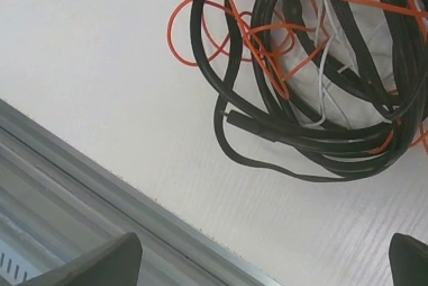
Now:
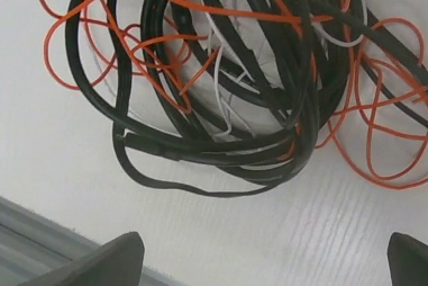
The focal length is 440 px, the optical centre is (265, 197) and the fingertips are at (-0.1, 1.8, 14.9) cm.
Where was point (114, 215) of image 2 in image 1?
[195, 191]
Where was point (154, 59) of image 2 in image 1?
[259, 45]
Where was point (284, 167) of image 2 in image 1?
[376, 160]
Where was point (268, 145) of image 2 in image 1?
[363, 137]
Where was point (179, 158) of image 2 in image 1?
[275, 139]
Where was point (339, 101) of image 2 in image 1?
out of view
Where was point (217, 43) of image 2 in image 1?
[323, 36]
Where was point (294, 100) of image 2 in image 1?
[407, 92]
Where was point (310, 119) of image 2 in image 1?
[415, 114]
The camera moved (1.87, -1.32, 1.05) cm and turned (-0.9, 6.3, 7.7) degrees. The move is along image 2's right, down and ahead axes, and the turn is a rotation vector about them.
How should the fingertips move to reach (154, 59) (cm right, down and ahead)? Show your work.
Match in image 1: (259, 45)
Lens distortion: small
Without the rotation = (259, 45) rotated by (0.9, -6.3, -7.7) degrees = (189, 41)
Parallax in x = 189 - 154 = 35 px
Pixels from centre = 189 - 265 = -76 px
Depth = (focal length × move right - pixels from centre × move ahead) / parallax = (440 × 1.87 - (-76) × 1.05) / 35 = (822.8 - (-79.8)) / 35 = 902.6 / 35 = 25.8 cm
Right of the camera = (x - centre x) × depth / focal length = (154 - 265) × 25.8 / 440 = -6.5 cm
Down from the camera = (y - centre y) × depth / focal length = (59 - 197) × 25.8 / 440 = -8.1 cm
From the fingertips = (right, down, depth) - fingertips = (-6.5, -8.1, 25.8) - (-0.1, 1.8, 14.9) = (-6.4, -9.9, 10.9) cm
Between the fingers? no
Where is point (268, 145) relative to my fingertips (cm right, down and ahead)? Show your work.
Match in image 1: (363, 137)
Lens distortion: small
Without the rotation = (363, 137) rotated by (0.9, -6.3, -7.7) degrees = (304, 122)
Parallax in x = 304 - 268 = 36 px
Pixels from centre = 304 - 265 = 39 px
Depth = (focal length × move right - pixels from centre × move ahead) / parallax = (440 × 1.87 - 39 × 1.05) / 36 = (822.8 - 40.95) / 36 = 781.85 / 36 = 21.7 cm
Right of the camera = (x - centre x) × depth / focal length = (268 - 265) × 21.7 / 440 = 0.1 cm
Down from the camera = (y - centre y) × depth / focal length = (145 - 197) × 21.7 / 440 = -2.6 cm
From the fingertips = (right, down, depth) - fingertips = (0.1, -2.6, 21.7) - (-0.1, 1.8, 14.9) = (0.2, -4.4, 6.8) cm
Between the fingers? no
